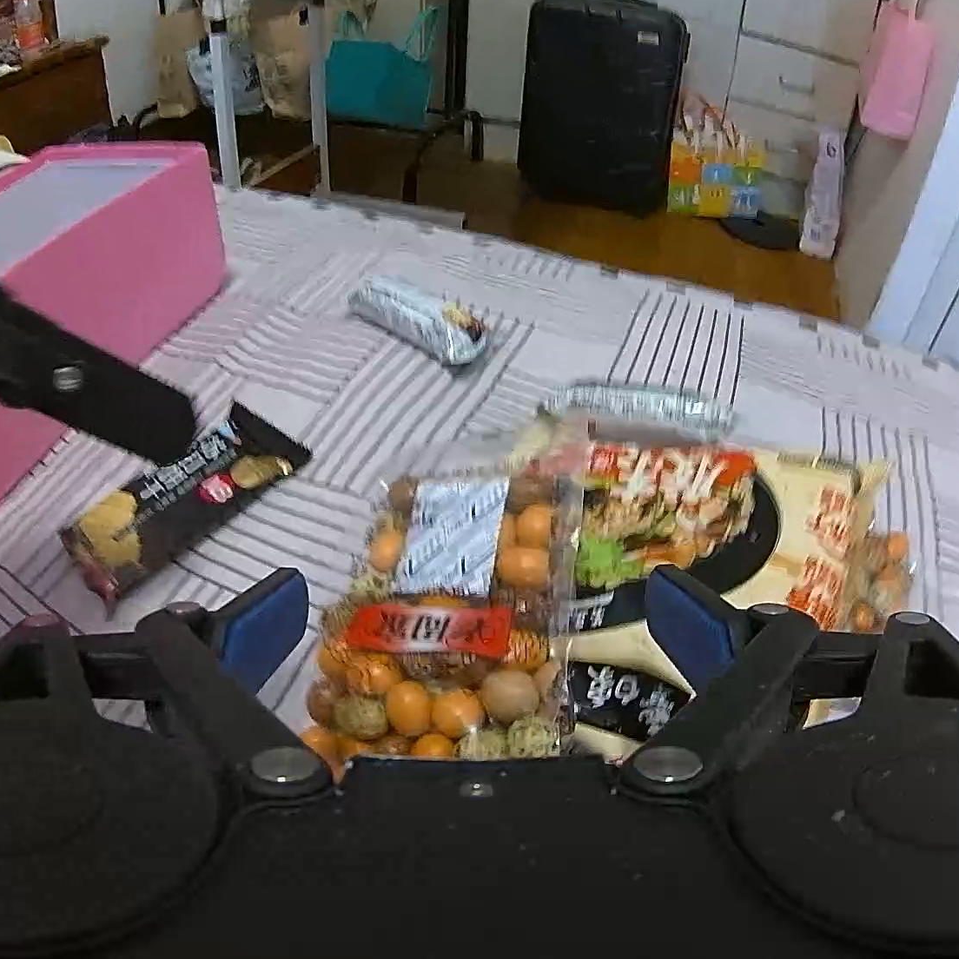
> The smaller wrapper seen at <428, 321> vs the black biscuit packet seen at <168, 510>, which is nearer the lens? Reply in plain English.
From the camera's viewpoint, the closer of the smaller wrapper seen at <428, 321> and the black biscuit packet seen at <168, 510> is the black biscuit packet.
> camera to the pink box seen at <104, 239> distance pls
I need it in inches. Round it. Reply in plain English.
Along the camera's viewing axis, the pink box seen at <104, 239> is 13 inches out.
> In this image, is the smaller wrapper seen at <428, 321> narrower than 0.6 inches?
no
